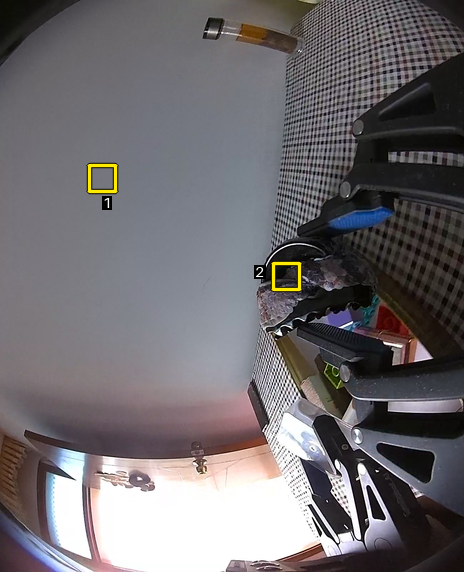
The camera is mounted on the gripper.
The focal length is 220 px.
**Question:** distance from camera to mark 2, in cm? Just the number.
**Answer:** 11.1

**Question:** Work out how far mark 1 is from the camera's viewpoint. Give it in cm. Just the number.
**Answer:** 34.3

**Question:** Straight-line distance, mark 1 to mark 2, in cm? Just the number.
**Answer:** 44.5

